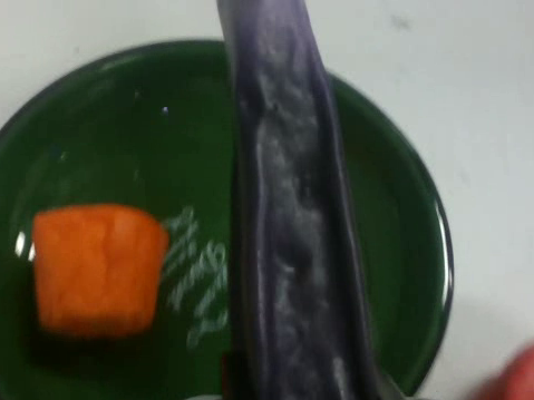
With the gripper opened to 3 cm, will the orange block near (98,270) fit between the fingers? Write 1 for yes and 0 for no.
0
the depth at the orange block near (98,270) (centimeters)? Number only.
27.7
